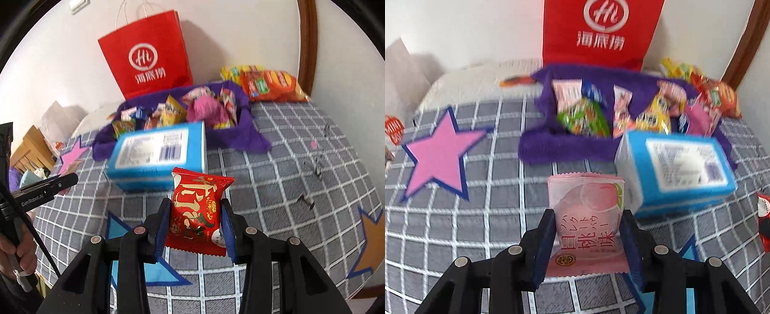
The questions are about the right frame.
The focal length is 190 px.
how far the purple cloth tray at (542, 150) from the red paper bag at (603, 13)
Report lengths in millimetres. 274 mm
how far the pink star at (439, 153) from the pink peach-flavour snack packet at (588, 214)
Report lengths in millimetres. 246 mm
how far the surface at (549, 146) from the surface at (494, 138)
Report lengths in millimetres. 95 mm
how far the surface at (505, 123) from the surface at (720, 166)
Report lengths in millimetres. 314 mm
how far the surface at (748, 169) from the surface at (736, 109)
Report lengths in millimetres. 209 mm
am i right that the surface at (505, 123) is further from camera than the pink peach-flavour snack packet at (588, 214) yes
